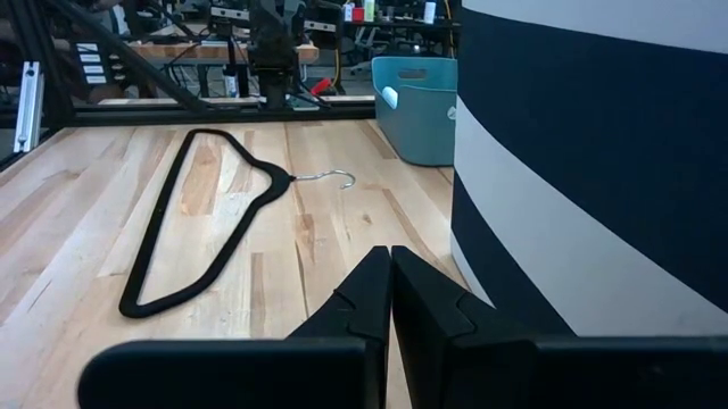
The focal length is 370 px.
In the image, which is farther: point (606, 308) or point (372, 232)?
point (372, 232)

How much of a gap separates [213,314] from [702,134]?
0.309 m

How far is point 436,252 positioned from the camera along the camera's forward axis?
38.4 cm

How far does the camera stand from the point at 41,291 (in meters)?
0.307

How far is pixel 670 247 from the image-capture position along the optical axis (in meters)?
0.114

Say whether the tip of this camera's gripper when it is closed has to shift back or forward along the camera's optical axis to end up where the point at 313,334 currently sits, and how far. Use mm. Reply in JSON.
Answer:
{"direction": "back", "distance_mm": 49}

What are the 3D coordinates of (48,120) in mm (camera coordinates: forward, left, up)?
(616, 528, 142)

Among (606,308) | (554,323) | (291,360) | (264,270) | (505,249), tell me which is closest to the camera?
(291,360)

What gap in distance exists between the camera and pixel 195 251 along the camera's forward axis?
363 millimetres

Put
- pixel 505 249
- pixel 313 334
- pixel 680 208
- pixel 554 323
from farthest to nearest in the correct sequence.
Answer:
pixel 505 249, pixel 554 323, pixel 680 208, pixel 313 334

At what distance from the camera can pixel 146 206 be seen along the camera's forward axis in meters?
0.432

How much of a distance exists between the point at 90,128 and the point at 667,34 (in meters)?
0.763

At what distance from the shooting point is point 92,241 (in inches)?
14.54

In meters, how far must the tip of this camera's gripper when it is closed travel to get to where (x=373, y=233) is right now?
0.298

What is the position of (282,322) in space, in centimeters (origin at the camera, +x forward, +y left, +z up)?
(29.5, 6.4, -9.3)

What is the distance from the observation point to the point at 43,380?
0.242 m

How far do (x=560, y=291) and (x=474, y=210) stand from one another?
0.117 m

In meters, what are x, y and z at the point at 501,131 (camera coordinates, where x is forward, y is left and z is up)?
(0.224, -0.084, 0.045)

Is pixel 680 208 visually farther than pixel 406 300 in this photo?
Yes

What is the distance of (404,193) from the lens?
0.486 m

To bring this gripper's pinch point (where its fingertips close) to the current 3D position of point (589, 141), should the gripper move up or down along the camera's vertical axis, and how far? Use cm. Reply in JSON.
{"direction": "up", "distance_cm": 4.4}

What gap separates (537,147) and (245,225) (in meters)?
0.313

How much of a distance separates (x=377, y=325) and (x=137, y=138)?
671mm

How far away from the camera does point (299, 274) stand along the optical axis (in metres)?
0.344

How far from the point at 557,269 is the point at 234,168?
1.479 ft

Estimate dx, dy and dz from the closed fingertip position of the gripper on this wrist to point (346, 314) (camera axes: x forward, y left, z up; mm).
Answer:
(-43, 13, -1)

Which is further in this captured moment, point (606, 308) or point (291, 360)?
point (606, 308)
